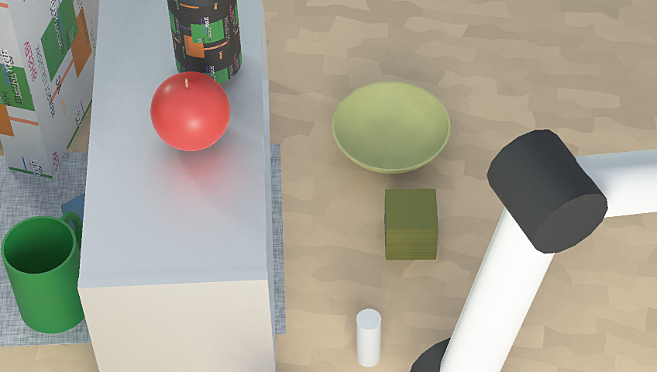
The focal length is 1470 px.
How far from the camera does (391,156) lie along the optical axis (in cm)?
175.8

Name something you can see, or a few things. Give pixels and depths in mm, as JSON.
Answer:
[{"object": "mug", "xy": [42, 253], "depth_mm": 1622}, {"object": "bowl", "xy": [390, 126], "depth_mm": 1788}]

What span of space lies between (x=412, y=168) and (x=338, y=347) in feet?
0.79

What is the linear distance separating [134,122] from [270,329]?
258mm

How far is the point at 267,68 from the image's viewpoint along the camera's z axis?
1812mm

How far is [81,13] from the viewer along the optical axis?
5.670 ft

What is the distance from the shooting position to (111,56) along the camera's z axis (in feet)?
5.15

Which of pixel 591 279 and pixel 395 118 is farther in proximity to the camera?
pixel 395 118

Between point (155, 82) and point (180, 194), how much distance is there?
6.11 inches

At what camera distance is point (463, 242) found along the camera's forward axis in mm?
1682

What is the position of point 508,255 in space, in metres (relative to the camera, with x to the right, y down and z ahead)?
(0.156, 0.060, 1.269)

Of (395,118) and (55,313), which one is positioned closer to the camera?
(55,313)

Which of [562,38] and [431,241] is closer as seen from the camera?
[431,241]

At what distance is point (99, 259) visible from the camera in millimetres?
1403

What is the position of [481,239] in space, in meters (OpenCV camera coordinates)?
(0.176, 0.062, 1.684)

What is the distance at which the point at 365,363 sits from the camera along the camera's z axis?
1575 mm

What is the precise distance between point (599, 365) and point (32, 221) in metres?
0.63

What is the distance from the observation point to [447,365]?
139.8 centimetres
